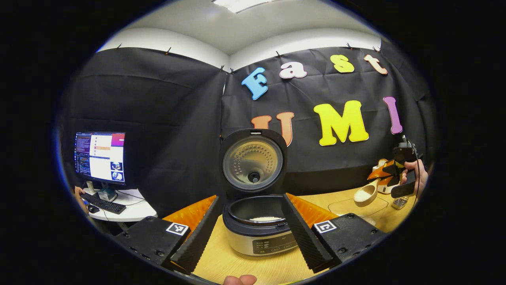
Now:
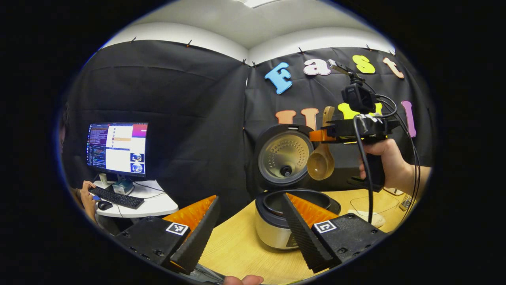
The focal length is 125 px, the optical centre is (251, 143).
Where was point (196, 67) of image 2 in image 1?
[173, 75]
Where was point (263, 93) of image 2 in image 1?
[239, 99]
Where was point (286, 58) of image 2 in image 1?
[263, 63]
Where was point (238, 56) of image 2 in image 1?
[216, 63]
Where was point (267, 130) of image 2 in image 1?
[228, 136]
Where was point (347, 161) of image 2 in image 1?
[324, 163]
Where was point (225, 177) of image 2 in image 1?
[204, 185]
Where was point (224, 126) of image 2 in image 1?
[201, 134]
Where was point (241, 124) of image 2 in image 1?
[217, 132]
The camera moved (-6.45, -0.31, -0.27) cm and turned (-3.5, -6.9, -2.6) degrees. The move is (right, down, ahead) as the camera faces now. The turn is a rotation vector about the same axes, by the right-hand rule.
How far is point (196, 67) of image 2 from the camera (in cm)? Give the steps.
In image 1: (173, 75)
Lens distortion: too large to triangulate
Depth ≈ 72.3 cm
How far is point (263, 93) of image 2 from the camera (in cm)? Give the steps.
In image 1: (239, 99)
Lens distortion: too large to triangulate
Depth ≈ 101.5 cm
